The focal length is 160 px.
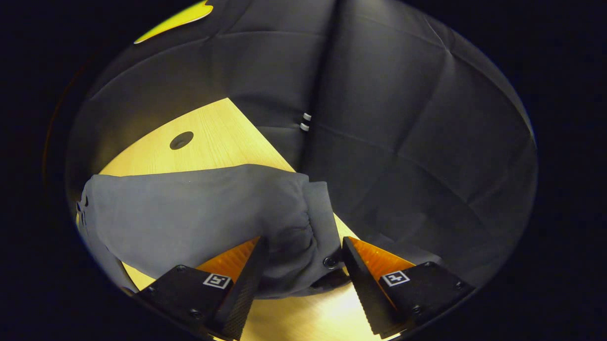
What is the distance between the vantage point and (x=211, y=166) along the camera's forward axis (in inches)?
8.57

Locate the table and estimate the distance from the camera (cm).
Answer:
(216, 134), 26.5 cm

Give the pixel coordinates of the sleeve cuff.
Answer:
[323,226]

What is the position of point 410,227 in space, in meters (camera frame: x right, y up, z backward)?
(0.404, -0.243, -0.465)

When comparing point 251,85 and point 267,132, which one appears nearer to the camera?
point 251,85

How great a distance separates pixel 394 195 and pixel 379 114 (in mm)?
305

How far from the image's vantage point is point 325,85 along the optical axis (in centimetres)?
40.1

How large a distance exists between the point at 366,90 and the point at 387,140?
0.17 metres

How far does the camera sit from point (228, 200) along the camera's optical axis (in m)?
0.17

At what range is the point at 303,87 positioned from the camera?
0.45 meters

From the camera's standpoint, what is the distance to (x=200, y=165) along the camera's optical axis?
21.6cm

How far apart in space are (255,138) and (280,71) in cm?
28.0

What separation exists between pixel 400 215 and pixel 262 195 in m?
0.53

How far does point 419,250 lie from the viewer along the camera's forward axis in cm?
45.2

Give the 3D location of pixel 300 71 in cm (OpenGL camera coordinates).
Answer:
(-0.8, 34.3, -39.4)

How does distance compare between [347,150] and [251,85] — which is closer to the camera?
[251,85]

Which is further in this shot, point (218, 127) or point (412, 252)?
point (412, 252)

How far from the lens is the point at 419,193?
15.66 inches

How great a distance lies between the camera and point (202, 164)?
219 mm
